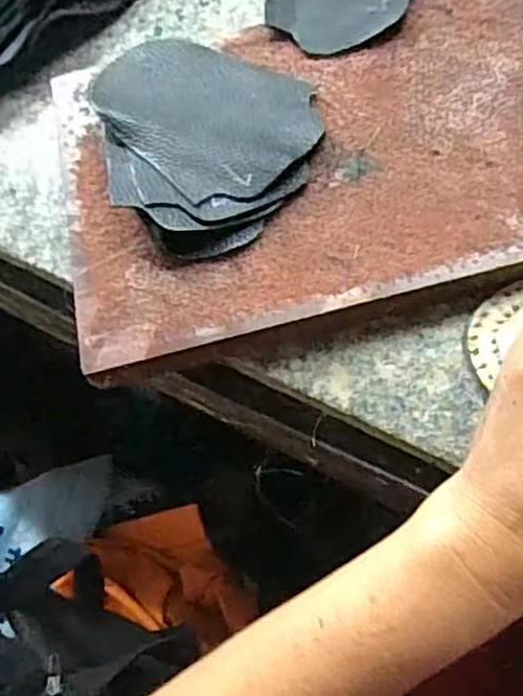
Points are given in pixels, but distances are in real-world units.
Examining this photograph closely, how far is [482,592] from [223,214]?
21.2 centimetres

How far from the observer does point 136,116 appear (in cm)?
36.7

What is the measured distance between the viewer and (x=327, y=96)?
37.2 centimetres

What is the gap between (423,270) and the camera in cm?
31.9

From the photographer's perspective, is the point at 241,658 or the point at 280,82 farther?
the point at 280,82

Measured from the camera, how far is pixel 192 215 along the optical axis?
0.339 metres

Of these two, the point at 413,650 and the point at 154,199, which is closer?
the point at 413,650

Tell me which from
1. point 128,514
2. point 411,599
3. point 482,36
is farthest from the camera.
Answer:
point 128,514

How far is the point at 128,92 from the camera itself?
37.6cm

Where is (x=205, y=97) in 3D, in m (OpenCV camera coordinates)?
(-0.025, -0.123, 0.372)

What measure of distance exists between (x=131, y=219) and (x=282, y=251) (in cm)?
8.0

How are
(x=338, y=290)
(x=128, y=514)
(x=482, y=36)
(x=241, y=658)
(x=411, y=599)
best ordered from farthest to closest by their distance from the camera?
(x=128, y=514) > (x=482, y=36) > (x=338, y=290) > (x=241, y=658) > (x=411, y=599)

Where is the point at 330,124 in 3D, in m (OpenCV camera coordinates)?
(0.038, -0.111, 0.363)

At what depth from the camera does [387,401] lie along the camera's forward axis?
0.318 meters

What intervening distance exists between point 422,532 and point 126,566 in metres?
0.369

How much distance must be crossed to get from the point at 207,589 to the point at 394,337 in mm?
290

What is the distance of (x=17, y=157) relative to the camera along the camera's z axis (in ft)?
1.412

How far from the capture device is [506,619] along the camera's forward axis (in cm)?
22.0

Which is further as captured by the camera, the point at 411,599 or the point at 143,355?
the point at 143,355

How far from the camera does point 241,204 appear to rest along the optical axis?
0.342 meters

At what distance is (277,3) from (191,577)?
0.391 m

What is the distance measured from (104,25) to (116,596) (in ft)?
1.272

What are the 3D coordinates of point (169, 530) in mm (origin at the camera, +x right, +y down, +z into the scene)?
(-71, 148, 544)
